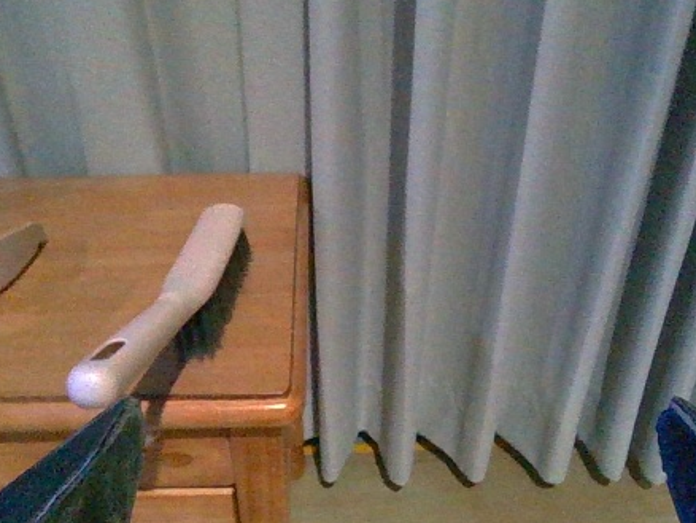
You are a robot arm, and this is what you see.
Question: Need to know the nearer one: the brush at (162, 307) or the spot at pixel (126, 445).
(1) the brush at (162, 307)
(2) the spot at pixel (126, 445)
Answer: 2

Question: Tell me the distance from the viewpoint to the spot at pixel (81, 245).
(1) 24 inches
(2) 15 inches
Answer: 1

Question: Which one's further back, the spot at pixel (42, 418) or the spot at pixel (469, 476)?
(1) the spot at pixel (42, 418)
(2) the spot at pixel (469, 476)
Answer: 2

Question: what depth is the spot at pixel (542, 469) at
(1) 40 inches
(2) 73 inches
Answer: 1

